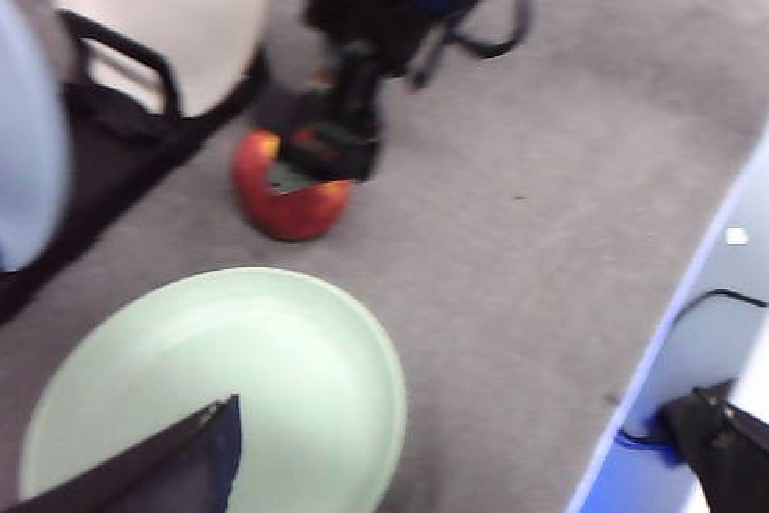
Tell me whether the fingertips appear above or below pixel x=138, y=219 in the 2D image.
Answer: below
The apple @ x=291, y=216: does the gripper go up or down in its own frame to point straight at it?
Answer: down
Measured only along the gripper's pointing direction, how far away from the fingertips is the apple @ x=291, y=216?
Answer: about 325 mm
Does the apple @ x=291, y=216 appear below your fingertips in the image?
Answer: no
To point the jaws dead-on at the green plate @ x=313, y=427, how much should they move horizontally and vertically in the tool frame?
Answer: left 88 mm; down 157 mm
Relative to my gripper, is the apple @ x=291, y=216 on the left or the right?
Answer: left
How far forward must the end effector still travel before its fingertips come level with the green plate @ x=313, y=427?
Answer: about 239 mm
